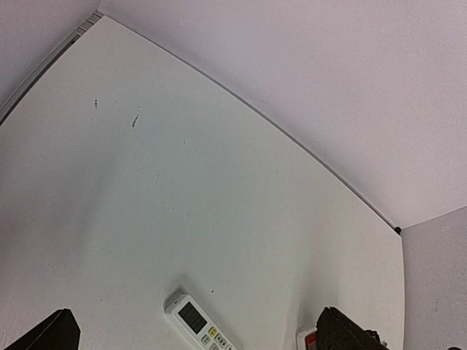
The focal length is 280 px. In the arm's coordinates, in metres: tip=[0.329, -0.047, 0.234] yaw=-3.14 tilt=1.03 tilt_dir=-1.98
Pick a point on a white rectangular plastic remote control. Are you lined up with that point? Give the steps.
White rectangular plastic remote control: at (184, 312)
Going straight down, the gripper lands at: (76, 313)
Error right in the image ≈ 0.122 m
Error up in the image ≈ 0.011 m
Image right, in the arm's axes = (cos(yaw), sin(yaw)) = (cos(-3.14), sin(-3.14)) = (-1.000, -0.002)
Image up, in the arm's axes = (-sin(yaw), cos(yaw)) = (0.002, -1.000)
Move = error right × image right + error up × image up = 0.122 × (-1.000, -0.002) + 0.011 × (0.002, -1.000) = (-0.122, -0.011) m
New position = tip + move = (0.329, -0.047) + (-0.122, -0.011) = (0.207, -0.058) m
Length of the move = √((-0.122)² + (-0.011)²) = 0.122 m
Lined up (within 0.02 m)? 0.122 ≥ 0.02, so no
